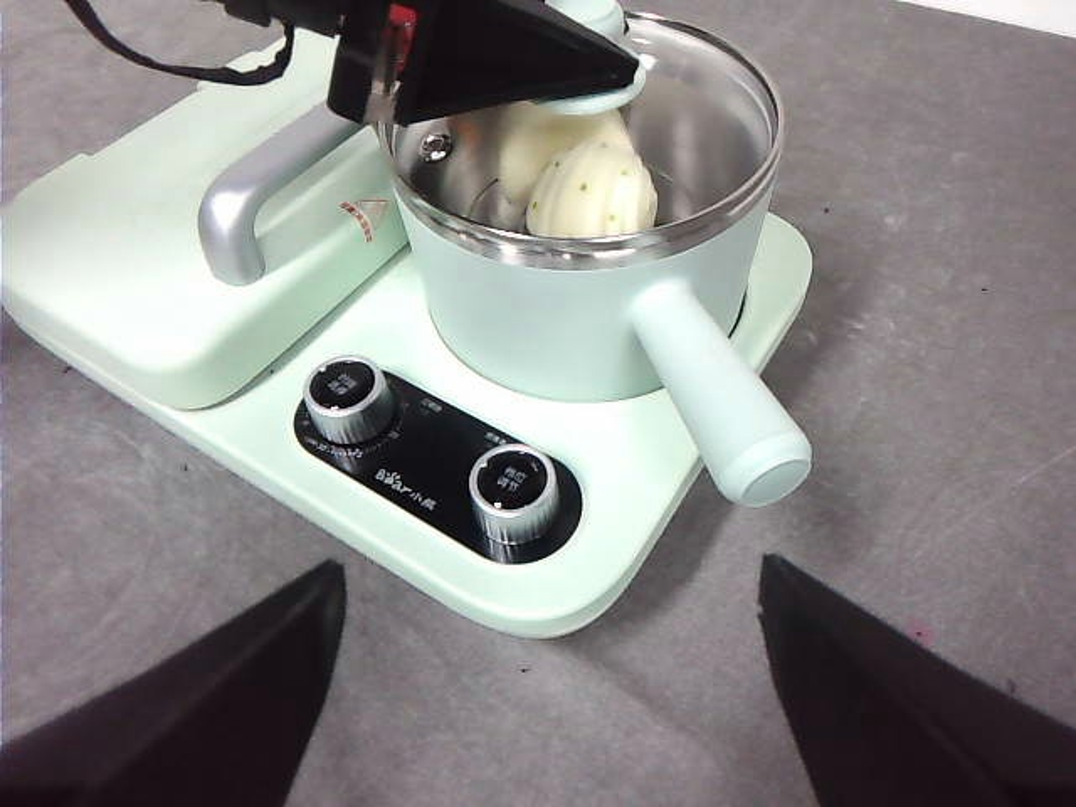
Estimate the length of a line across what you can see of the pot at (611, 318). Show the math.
Real size ≈ 14.0 cm
Opposite edges: (438, 329), (757, 242)
Size in the image = √((757 − 438)² + (329 − 242)²) = 331 px
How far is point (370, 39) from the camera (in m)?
0.261
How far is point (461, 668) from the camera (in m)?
0.315
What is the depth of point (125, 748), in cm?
7.2
